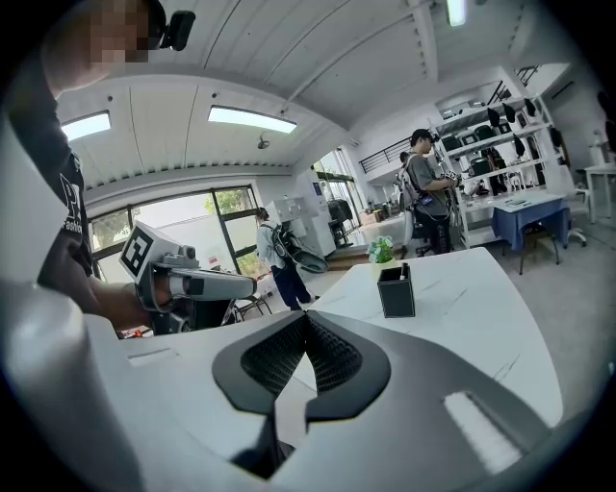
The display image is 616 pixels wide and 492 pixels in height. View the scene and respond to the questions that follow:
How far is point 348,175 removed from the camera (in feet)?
17.637

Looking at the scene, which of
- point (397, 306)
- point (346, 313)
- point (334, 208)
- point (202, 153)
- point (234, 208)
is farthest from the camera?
point (334, 208)

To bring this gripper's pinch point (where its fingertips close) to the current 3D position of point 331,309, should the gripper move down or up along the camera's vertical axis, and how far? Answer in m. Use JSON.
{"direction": "down", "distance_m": 0.208}

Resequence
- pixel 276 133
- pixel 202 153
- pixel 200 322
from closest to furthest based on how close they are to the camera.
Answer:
1. pixel 200 322
2. pixel 202 153
3. pixel 276 133

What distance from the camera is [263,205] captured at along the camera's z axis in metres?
3.197

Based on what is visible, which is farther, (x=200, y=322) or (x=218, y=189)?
(x=218, y=189)

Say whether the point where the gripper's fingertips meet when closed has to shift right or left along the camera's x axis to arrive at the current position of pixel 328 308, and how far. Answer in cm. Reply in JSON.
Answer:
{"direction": "right", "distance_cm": 8.5}

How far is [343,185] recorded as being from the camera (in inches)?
212.04

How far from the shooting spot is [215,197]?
2692 millimetres

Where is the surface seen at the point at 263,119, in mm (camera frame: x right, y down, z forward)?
(-559, -1506, 1443)

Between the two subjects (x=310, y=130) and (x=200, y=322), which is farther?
(x=310, y=130)

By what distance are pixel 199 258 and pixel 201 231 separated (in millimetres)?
538

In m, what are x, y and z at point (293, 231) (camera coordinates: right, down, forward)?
(-0.332, -0.211, 3.124)

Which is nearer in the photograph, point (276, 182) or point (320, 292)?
point (320, 292)

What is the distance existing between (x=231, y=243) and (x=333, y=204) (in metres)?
3.101

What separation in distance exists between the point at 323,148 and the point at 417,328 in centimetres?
360.8

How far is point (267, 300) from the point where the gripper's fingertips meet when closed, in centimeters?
290.5

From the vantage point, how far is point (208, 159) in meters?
2.174

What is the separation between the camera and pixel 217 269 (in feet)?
5.374

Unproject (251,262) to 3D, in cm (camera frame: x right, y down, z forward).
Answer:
(-126.8, 49.6, 309.7)

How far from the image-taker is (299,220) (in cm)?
304.5

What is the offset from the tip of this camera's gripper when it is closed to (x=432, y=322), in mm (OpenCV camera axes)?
(318, 152, 161)

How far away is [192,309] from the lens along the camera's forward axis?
6.50 inches

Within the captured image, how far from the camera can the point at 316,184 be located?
4571mm

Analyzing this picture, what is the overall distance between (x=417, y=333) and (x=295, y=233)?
115.55 inches

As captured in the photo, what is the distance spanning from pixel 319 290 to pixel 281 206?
1.865m

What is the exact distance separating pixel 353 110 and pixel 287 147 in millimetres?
1556
